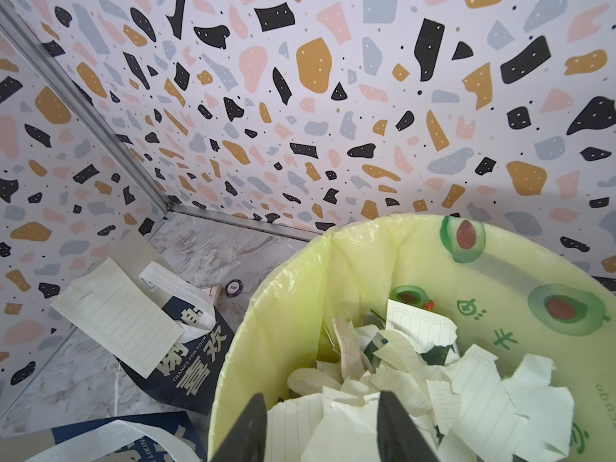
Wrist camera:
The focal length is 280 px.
- How far in front of the tool tip does the scraps at (487, 389) sit along the gripper's axis, ignoring sideways offset, in meters? No need to be exact.
- about 0.09 m
- If you want to line up with the tote bag at (189, 371), is it a left or a right move?
- left
- Is the scraps at (487, 389) to the gripper's left or to its right?
- right
- Give me the range from the camera to the tote bag at (189, 371). In meters, please. No need to be exact.
- about 0.41 m
